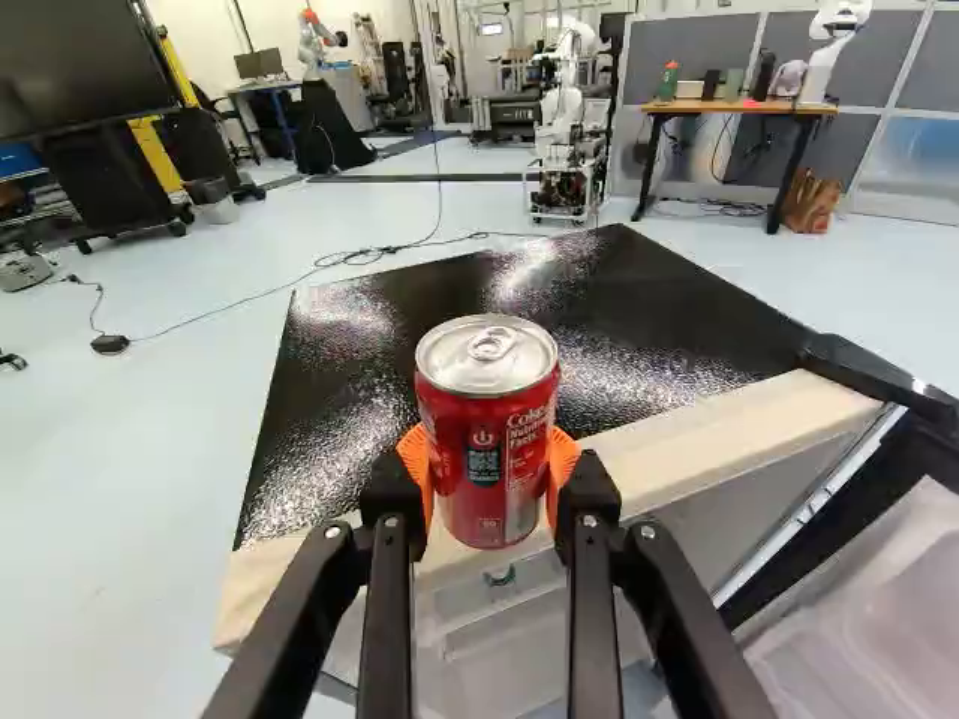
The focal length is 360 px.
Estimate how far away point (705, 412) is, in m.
0.252
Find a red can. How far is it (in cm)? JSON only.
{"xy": [487, 367], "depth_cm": 13.5}
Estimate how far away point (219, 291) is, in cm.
229.3
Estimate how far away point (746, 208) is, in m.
2.826
